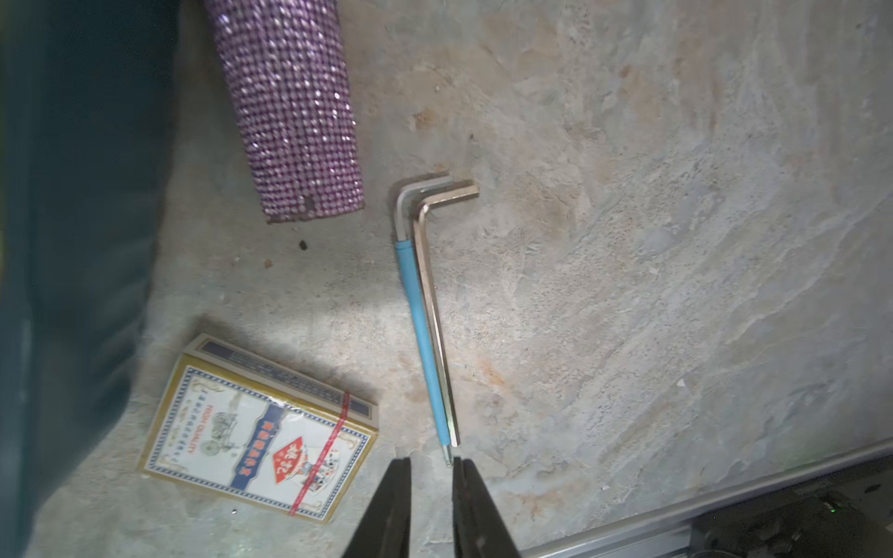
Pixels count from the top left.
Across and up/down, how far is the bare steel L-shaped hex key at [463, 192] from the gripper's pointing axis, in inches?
In gripper coordinates, pointing the fingers straight at the bare steel L-shaped hex key at [463, 192] calls for a shift of 0.4 in to the right and 2.4 in up.

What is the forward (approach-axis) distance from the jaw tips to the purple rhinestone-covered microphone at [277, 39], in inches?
It's 1.7 in.

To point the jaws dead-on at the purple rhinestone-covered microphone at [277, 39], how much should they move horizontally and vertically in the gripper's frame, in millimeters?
Shift 44 mm to the left and 106 mm up.

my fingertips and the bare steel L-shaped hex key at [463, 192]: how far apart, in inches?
Close to 3.9 in.

